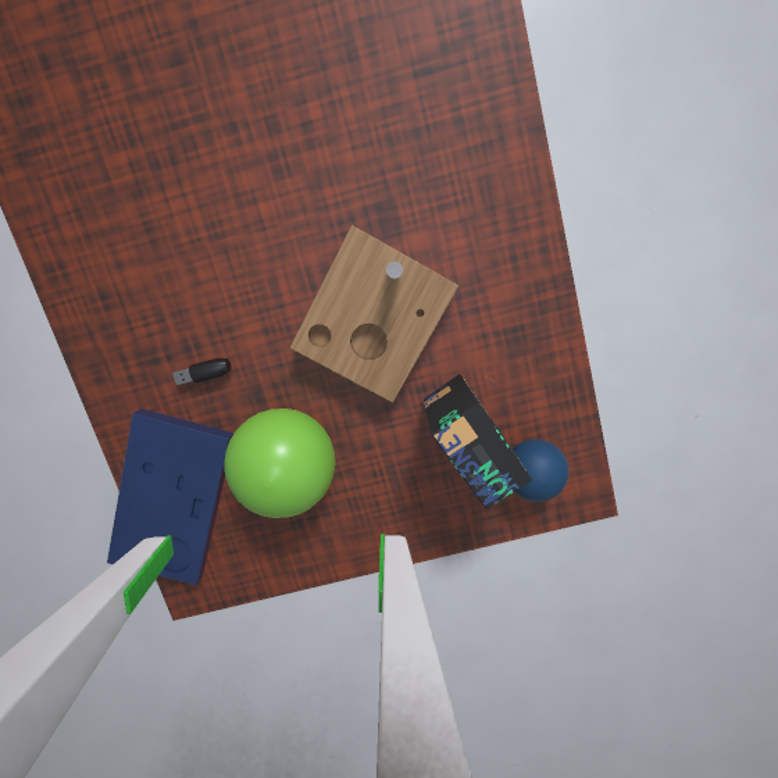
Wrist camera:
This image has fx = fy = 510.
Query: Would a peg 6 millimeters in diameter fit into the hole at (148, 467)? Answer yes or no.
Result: yes
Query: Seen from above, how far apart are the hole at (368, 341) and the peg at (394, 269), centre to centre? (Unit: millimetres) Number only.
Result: 45
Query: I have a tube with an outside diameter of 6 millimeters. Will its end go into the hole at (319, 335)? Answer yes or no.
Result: yes
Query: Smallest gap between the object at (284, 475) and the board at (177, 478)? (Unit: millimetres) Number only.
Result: 12
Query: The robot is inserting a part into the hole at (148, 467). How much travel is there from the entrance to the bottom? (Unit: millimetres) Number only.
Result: 3
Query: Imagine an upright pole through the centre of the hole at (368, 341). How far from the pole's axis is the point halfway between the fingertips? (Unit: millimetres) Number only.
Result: 31
